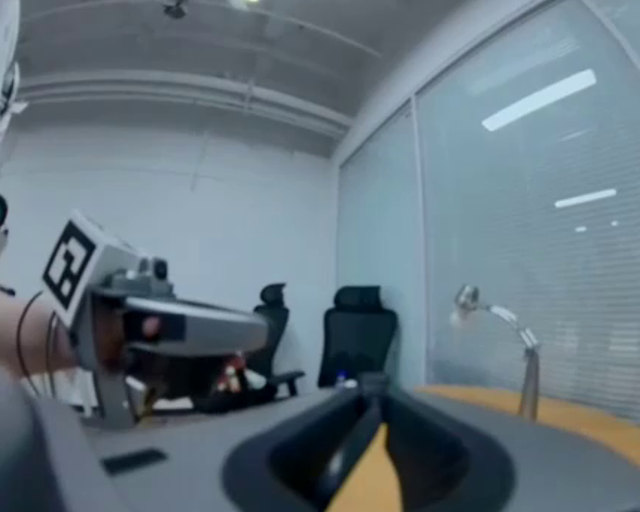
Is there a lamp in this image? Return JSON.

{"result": true}

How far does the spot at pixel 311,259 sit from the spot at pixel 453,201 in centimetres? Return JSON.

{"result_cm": 149.1}

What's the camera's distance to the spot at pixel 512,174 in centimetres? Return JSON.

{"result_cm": 63.9}

